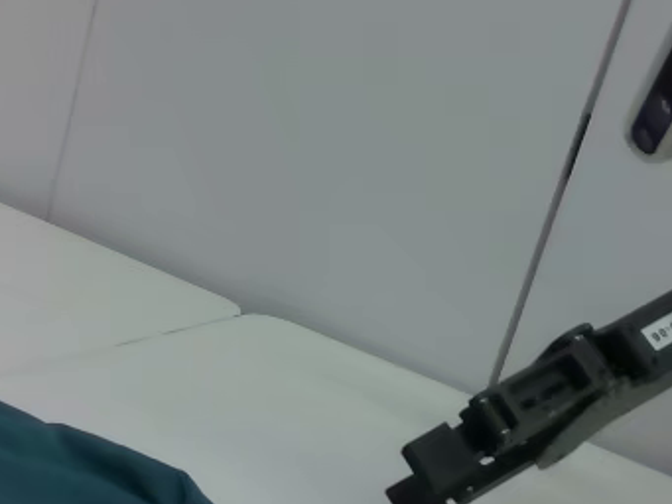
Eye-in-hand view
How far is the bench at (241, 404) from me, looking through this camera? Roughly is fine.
Approximately 68 cm.
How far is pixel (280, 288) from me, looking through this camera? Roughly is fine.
Approximately 91 cm.
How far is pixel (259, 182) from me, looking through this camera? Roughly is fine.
Approximately 91 cm.
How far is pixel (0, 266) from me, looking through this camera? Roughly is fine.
Approximately 81 cm.
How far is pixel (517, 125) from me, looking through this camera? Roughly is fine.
Approximately 83 cm.
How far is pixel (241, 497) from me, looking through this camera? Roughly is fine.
Approximately 56 cm.
